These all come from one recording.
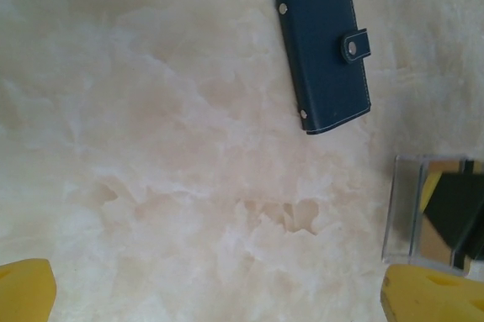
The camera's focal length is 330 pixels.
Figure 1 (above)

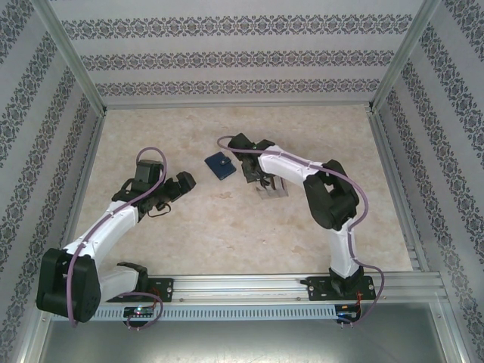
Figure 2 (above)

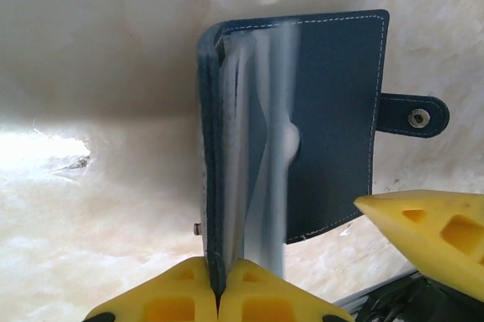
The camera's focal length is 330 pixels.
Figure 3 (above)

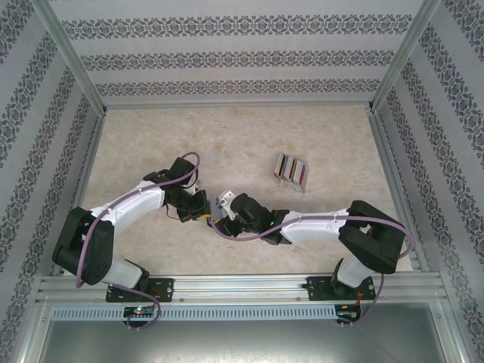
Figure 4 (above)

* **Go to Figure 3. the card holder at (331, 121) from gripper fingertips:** 8.7 centimetres.
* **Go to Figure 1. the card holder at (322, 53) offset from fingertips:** 7.4 centimetres right; 3.5 centimetres up; 17.5 centimetres forward.
